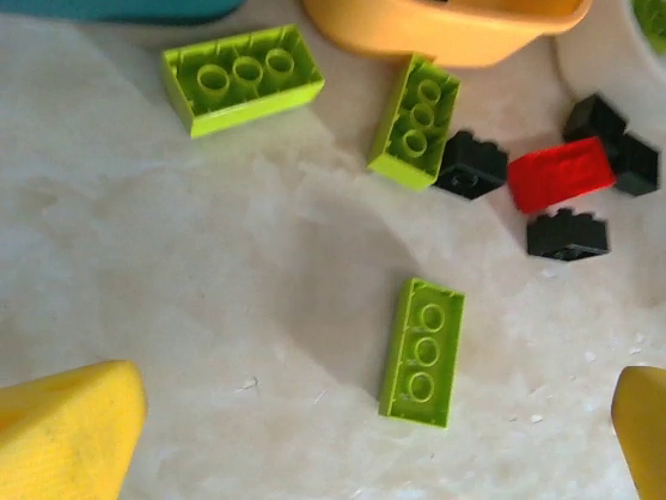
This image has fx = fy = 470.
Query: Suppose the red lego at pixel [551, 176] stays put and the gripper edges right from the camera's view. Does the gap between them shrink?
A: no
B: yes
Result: B
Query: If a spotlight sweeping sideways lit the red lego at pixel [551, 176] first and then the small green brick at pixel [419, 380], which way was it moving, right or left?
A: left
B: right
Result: A
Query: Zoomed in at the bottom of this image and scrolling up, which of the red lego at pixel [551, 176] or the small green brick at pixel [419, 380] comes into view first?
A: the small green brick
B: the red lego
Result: A
